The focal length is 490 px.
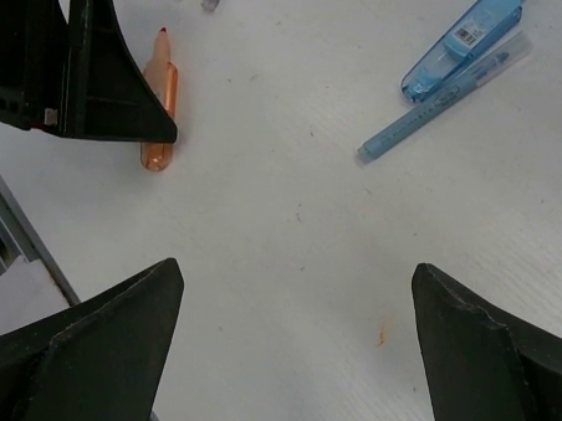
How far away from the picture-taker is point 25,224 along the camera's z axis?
40.7cm

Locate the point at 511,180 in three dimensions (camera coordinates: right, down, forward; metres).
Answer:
(0.131, -0.017, 0.267)

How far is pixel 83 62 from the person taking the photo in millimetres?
275

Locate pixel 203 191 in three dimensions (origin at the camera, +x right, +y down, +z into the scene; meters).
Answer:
(-0.054, -0.013, 0.346)

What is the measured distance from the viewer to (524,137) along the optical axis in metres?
0.271

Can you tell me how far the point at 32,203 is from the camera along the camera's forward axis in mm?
408

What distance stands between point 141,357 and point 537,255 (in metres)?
0.218

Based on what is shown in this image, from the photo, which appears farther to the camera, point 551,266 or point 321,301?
point 321,301

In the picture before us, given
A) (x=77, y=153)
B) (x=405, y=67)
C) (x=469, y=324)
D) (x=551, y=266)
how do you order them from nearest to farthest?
(x=469, y=324), (x=551, y=266), (x=405, y=67), (x=77, y=153)

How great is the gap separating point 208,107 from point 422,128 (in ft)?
0.516

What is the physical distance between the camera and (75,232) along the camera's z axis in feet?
1.254

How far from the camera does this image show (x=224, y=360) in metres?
0.308

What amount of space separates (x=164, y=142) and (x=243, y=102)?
6.2 cm

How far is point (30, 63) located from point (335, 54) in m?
0.184

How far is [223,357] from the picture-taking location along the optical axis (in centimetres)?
30.9

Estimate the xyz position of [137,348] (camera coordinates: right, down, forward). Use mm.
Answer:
(-34, 32, 116)

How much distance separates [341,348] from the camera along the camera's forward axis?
0.281 meters

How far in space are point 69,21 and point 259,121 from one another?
12.8 cm

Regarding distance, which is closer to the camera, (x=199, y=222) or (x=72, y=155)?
(x=199, y=222)

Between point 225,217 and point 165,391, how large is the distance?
120 millimetres

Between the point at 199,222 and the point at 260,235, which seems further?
the point at 199,222

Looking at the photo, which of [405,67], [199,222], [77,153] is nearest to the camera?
[405,67]

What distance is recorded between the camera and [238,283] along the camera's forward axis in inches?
12.52
